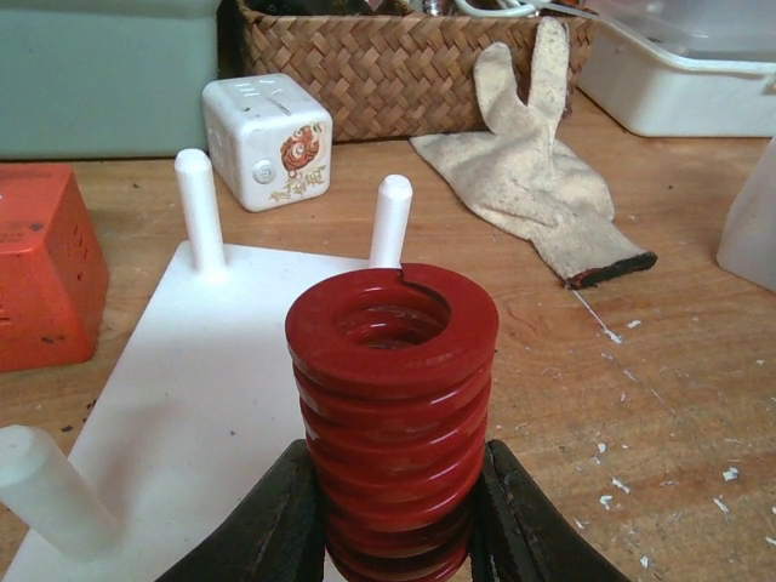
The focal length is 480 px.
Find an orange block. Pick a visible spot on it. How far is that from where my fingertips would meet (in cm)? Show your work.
Where the fingertips would meet: pixel (399, 463), depth: about 9.5 cm
Orange block: pixel (43, 260), depth: about 16.0 cm
Forward = object depth - fingertip depth = 16.0 - 9.5 = 6.5 cm
Right of the fingertips: about -12.1 cm
Down from the fingertips: about -4.6 cm
Distance = sqrt(forward^2 + right^2 + down^2) = sqrt(6.5^2 + (-12.1)^2 + (-4.6)^2) = 14.5 cm
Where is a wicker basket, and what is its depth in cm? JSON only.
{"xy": [400, 67], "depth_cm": 31.6}
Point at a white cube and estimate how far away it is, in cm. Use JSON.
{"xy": [264, 138], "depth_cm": 24.8}
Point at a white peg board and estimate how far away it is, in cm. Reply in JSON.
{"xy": [171, 401], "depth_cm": 18.4}
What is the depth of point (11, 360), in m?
0.183
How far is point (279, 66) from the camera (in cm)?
29.0
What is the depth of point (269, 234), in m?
0.269
